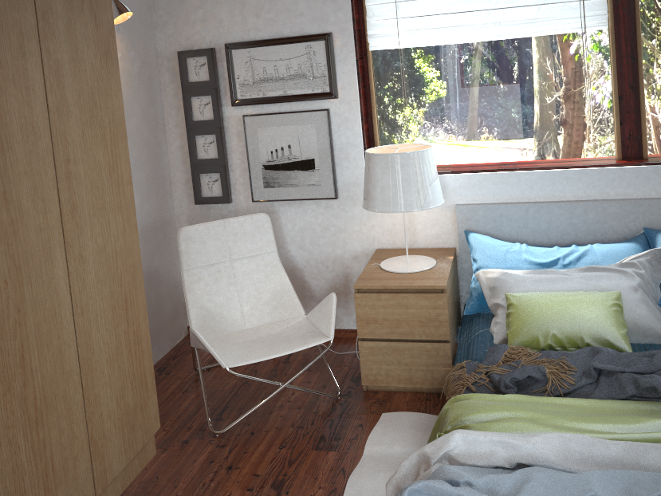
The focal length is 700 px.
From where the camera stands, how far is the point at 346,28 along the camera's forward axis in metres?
3.61

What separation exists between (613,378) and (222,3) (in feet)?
8.78

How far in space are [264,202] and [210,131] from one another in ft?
1.67

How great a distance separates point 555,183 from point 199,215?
6.57 feet

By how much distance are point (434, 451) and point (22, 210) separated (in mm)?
1405

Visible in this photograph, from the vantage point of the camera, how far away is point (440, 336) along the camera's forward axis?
10.8ft

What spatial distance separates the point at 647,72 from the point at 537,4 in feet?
2.11

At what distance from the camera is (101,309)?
2402 millimetres

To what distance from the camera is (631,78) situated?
3473 millimetres

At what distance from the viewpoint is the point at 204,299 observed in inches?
138

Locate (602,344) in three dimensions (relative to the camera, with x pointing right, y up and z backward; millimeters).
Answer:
(1061, -366, -2868)

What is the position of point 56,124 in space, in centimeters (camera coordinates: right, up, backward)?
(-86, 38, -212)

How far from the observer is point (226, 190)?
400cm

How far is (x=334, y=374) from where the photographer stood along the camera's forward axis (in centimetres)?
367

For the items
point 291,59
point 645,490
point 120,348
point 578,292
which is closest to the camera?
point 645,490

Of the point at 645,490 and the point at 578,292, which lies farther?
the point at 578,292

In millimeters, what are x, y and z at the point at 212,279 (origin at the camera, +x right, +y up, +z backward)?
(-594, -153, -3569)

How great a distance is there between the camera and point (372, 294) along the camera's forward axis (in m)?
3.31

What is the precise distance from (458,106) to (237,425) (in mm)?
1947

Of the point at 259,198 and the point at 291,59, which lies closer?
the point at 291,59

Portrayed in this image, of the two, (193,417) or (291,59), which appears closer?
(193,417)

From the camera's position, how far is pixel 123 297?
2.54 m

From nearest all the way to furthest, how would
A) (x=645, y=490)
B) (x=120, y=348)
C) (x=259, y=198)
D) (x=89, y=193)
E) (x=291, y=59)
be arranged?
(x=645, y=490) < (x=89, y=193) < (x=120, y=348) < (x=291, y=59) < (x=259, y=198)
